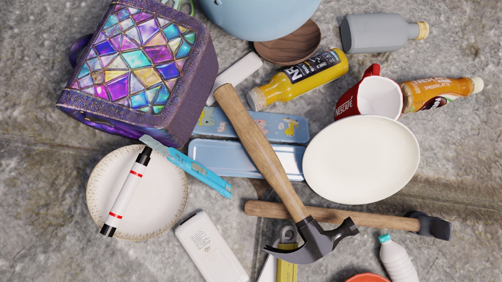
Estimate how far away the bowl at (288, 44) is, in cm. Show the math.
Endpoints: (259, 55), (320, 30)
Physical size ≈ 11.8 cm
Size in the image = √((320 − 259)² + (55 − 30)²) = 66 px
Focal length ≈ 360 px
Depth = focal length × physical size / size in the image = 360 × 11.8 / 66 = 64.4 cm
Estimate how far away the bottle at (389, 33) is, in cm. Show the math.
Endpoints: (340, 34), (428, 30)
Physical size ≈ 16.9 cm
Size in the image = √((428 − 340)² + (34 − 30)²) = 88 px
Depth = focal length × physical size / size in the image = 360 × 16.9 / 88 = 69.1 cm
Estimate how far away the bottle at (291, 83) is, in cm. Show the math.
Endpoints: (248, 103), (346, 58)
Physical size ≈ 19.2 cm
Size in the image = √((346 − 248)² + (103 − 58)²) = 108 px
Depth = focal length × physical size / size in the image = 360 × 19.2 / 108 = 64.0 cm
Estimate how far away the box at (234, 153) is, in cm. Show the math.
Endpoints: (192, 137), (305, 148)
Physical size ≈ 19.3 cm
Size in the image = √((305 − 192)² + (148 − 137)²) = 114 px
Depth = focal length × physical size / size in the image = 360 × 19.3 / 114 = 60.9 cm
